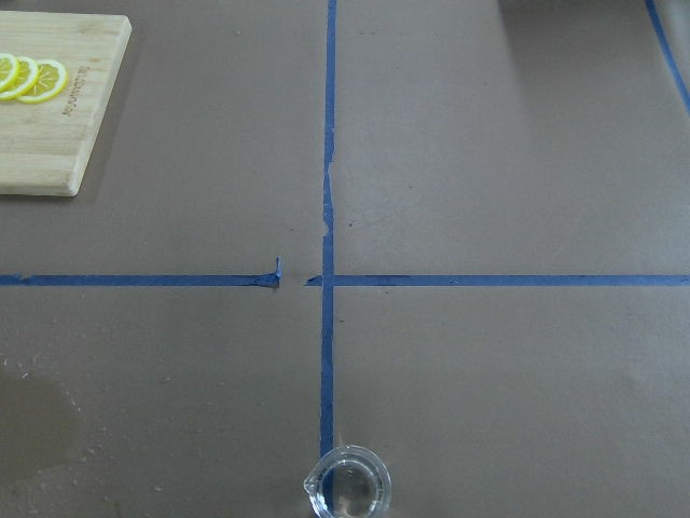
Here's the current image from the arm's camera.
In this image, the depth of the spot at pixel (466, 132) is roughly 0.524 m.
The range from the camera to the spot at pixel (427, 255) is 0.454 m.
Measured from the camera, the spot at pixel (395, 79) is 0.557 m away.
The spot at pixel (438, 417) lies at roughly 0.388 m from the camera.
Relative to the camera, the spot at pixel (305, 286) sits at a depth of 0.436 m.
